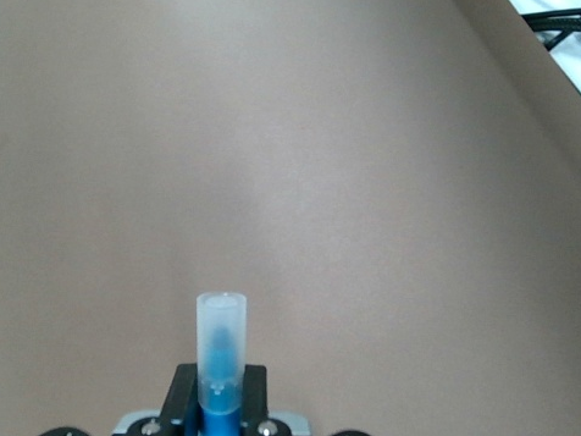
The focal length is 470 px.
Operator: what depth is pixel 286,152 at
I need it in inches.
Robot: 15.1
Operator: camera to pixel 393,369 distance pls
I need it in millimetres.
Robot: 313
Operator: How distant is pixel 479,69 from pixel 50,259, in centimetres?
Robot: 38.1
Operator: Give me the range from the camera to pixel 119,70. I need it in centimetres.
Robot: 43.4
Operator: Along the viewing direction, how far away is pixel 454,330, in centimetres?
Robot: 31.9
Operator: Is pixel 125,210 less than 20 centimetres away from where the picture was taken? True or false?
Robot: False
